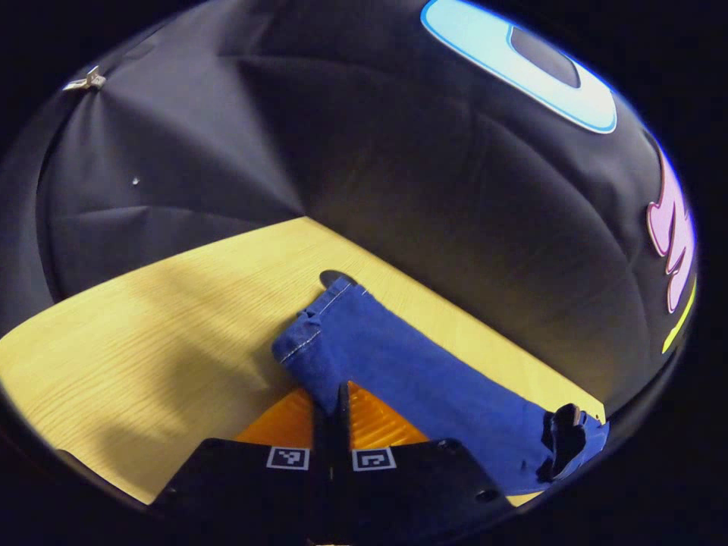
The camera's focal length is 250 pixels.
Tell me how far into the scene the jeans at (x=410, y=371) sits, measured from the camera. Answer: 19 cm.
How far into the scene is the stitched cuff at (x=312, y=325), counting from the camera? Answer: 18 cm.
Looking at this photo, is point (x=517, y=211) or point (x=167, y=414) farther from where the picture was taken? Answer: Point (x=517, y=211).
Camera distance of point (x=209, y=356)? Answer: 13 cm.
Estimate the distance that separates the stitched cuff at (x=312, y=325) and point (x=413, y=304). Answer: 17 cm.
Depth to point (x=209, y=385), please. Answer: 11 cm.
